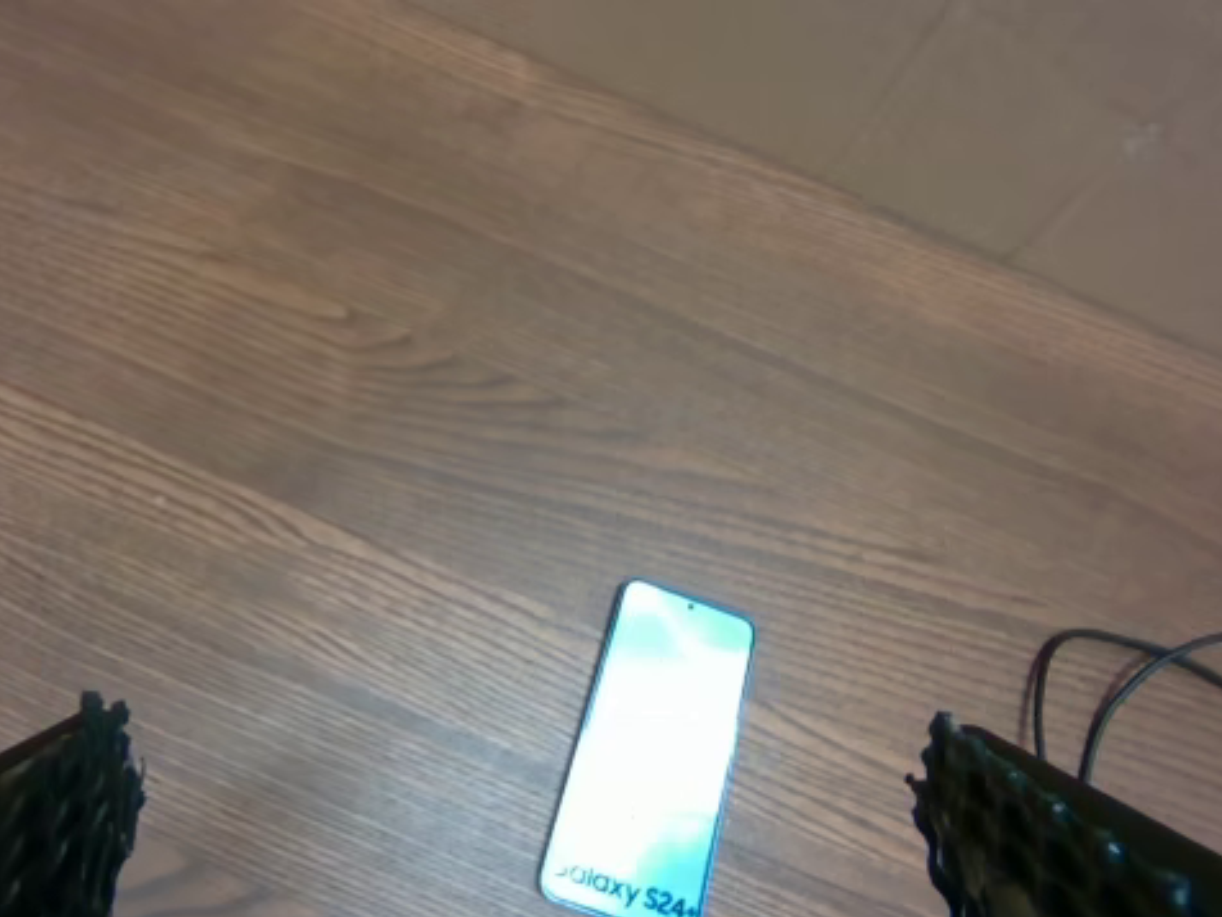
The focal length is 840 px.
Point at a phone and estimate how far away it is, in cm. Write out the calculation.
Position in the image: (627, 864)
Endpoints: (579, 738), (729, 776)
Size in pixels = sqrt((729 - 579)^2 + (776 - 738)^2) = 155 px
Real size: about 7.6 cm
Depth = focal length * real size / size in pixels = 840 * 7.6 / 155 = 41.2 cm
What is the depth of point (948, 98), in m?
0.526
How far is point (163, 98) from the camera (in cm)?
51.9
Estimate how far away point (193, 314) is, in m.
0.460
